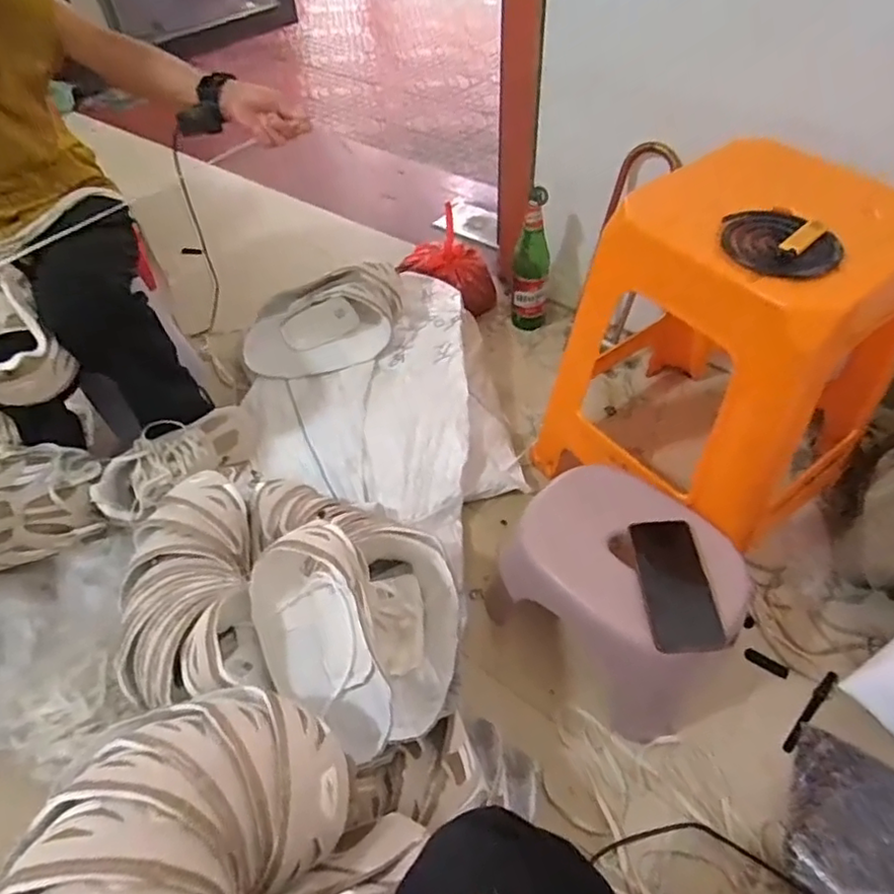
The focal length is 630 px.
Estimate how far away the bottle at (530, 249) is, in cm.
121.1
